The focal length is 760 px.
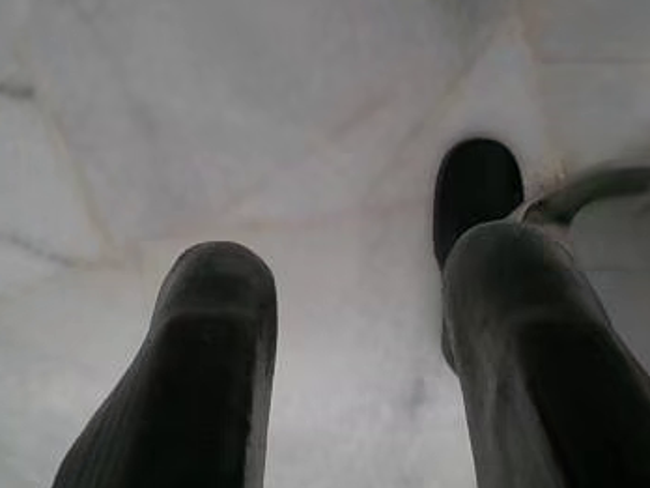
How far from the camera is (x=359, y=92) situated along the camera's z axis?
600 millimetres

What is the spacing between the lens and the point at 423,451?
644 millimetres

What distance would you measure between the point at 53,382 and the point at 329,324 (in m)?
0.251

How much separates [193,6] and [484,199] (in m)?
0.274

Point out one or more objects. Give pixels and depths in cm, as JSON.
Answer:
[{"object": "pale marble-tiled floor", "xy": [81, 15], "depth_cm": 60.6}]

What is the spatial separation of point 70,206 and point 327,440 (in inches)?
11.56

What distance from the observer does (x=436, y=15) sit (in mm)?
586

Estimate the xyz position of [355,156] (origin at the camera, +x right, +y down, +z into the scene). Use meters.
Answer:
(0.025, -0.070, 0.608)

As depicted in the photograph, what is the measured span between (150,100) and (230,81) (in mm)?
68

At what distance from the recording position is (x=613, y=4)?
0.578 meters

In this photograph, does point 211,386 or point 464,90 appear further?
point 464,90

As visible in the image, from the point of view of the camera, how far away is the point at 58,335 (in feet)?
2.152

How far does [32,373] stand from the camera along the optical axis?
664 mm

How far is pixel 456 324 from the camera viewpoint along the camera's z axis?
0.332ft

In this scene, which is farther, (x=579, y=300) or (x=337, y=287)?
(x=337, y=287)

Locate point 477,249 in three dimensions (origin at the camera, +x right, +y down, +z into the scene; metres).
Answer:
(0.020, 0.001, 0.099)

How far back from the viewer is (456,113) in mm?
597
